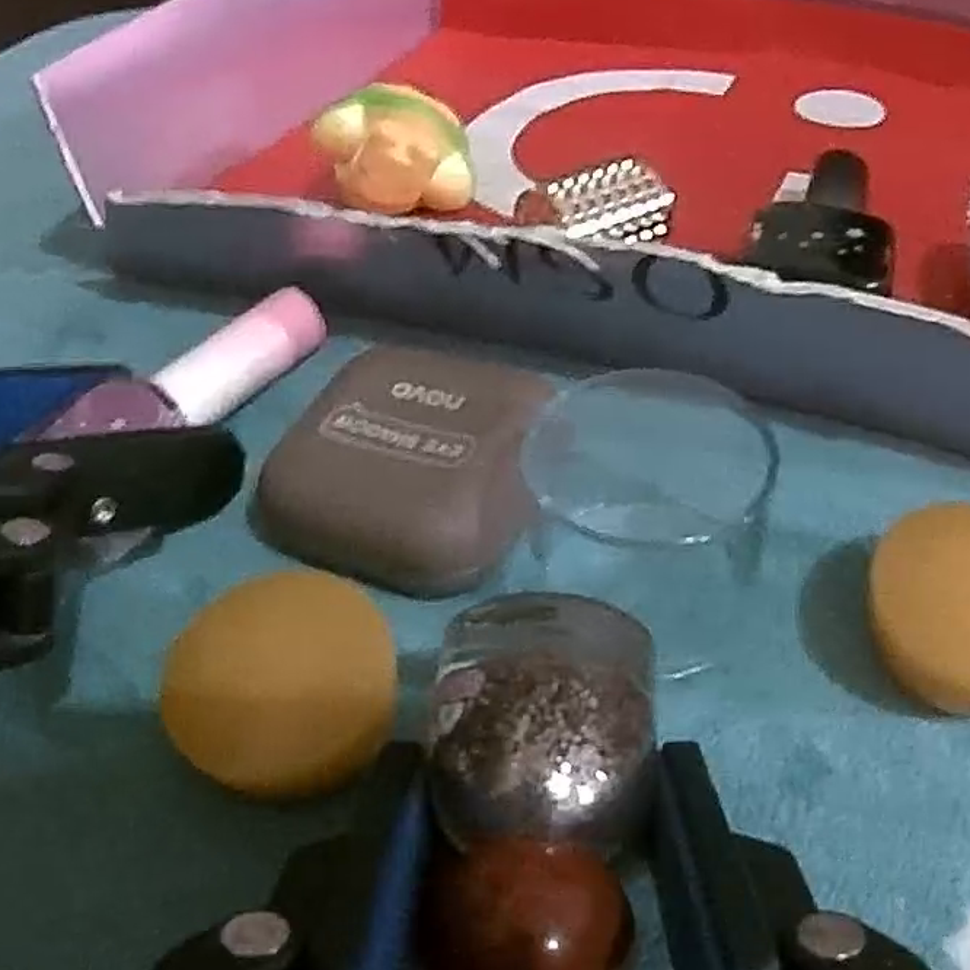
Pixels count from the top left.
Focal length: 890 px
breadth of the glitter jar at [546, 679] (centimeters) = 2.8
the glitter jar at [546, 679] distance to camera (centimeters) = 10.9
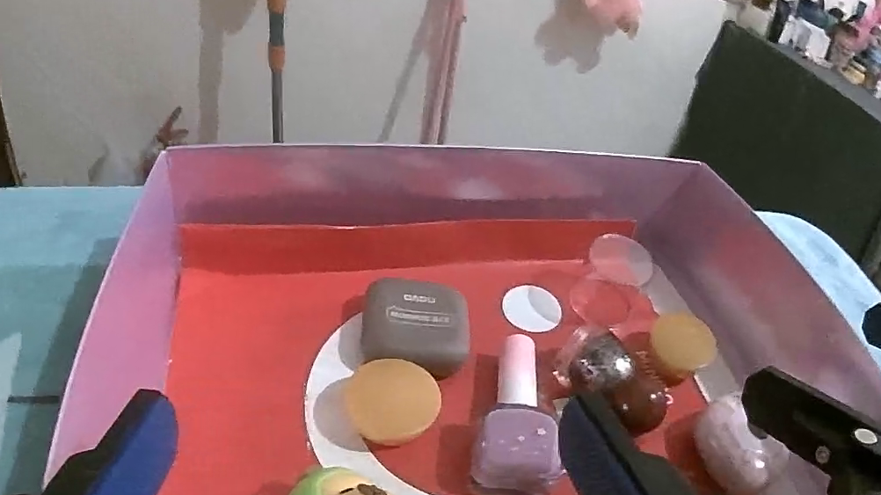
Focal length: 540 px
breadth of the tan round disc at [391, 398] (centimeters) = 3.8
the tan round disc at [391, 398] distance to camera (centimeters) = 20.7
